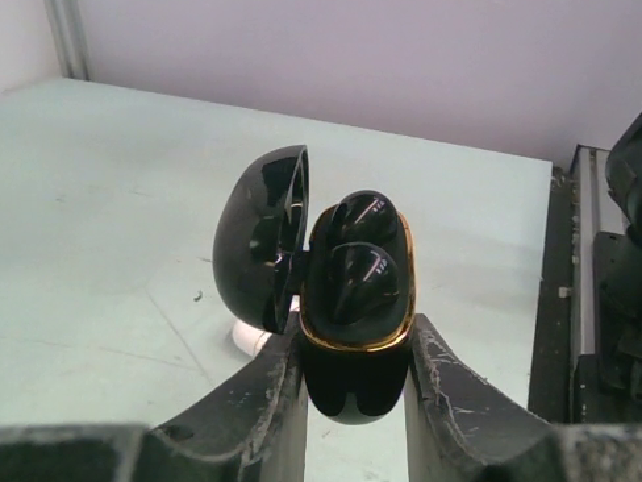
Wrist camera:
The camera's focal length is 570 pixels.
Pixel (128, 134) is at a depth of 690 millimeters.
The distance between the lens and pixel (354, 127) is 725 millimeters.
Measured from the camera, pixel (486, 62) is 672 millimeters away.
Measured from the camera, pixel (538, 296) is 451 millimeters away.
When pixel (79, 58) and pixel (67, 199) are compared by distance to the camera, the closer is pixel (67, 199).
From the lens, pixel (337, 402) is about 111 millimeters away.
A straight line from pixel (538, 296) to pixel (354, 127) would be 360 millimeters long.
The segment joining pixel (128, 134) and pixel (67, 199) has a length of 153 millimeters.
